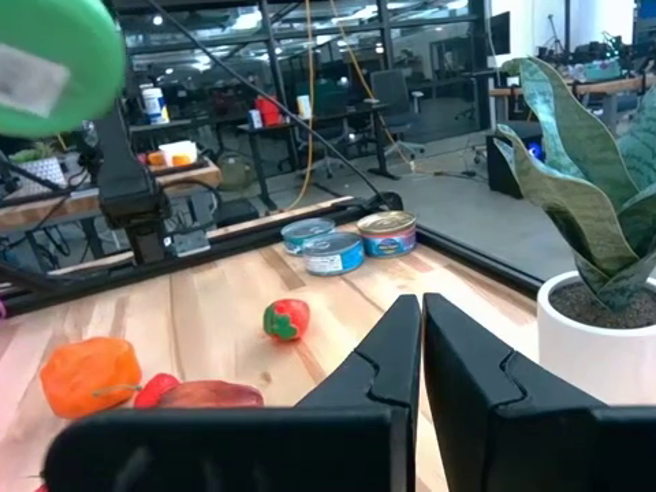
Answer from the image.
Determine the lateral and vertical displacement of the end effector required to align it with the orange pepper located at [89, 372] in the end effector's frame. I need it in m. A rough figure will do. 0.26 m left; 0.17 m down
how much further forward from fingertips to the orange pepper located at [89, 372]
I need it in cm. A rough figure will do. 21 cm
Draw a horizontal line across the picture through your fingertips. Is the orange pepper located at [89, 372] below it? yes
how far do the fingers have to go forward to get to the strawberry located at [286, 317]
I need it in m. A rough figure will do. 0.30 m
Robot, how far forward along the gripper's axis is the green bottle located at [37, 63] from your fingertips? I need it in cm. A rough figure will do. 8 cm
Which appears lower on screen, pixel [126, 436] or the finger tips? pixel [126, 436]
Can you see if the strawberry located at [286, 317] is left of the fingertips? yes
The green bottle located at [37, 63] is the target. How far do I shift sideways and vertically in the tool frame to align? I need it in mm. 136 mm left; 60 mm up
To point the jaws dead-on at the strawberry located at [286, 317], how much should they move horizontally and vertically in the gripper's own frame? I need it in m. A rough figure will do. 0.11 m left; 0.17 m down
